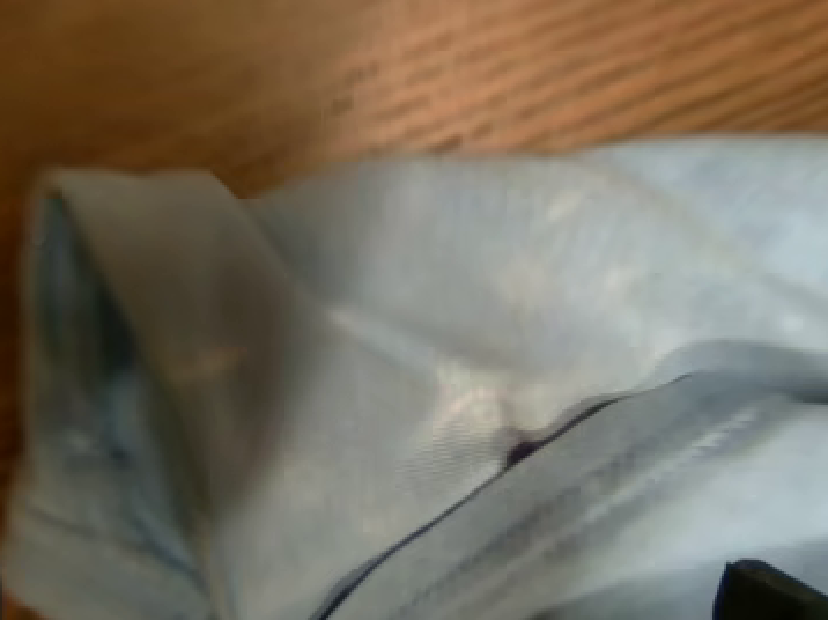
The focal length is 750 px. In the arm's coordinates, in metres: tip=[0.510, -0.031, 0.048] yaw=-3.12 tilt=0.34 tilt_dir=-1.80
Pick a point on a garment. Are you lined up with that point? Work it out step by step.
Garment: pixel (336, 352)
Going straight down, the gripper lands at: (340, 500)
Error right in the picture ≈ 0.000 m
Error up in the picture ≈ 0.025 m
Picture right, in the arm's axes = (cos(yaw), sin(yaw)) = (cos(-3.12), sin(-3.12)) = (-1.000, -0.022)
Picture up, in the arm's axes = (-sin(yaw), cos(yaw)) = (0.022, -1.000)
Move = error right · picture right + error up · picture up = 0.000 · (-1.000, -0.022) + 0.025 · (0.022, -1.000) = (0.001, -0.025) m
Target = tip + move = (0.510, -0.031) + (0.001, -0.025) = (0.511, -0.056) m
Length of the move = √(0.001² + (-0.025)²) = 0.025 m
Lined up (within 0.02 m)? 0.025 ≥ 0.02, so no
